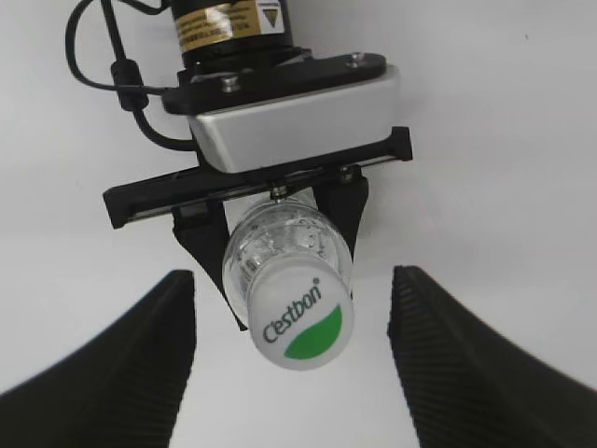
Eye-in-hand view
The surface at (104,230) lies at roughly 30.1 cm from the camera.
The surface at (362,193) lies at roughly 23.3 cm from the camera.
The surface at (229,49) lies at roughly 20.3 cm from the camera.
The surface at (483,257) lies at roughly 31.6 cm from the camera.
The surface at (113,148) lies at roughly 29.9 cm from the camera.
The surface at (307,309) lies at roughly 13.4 cm from the camera.
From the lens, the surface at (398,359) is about 11.6 cm away.
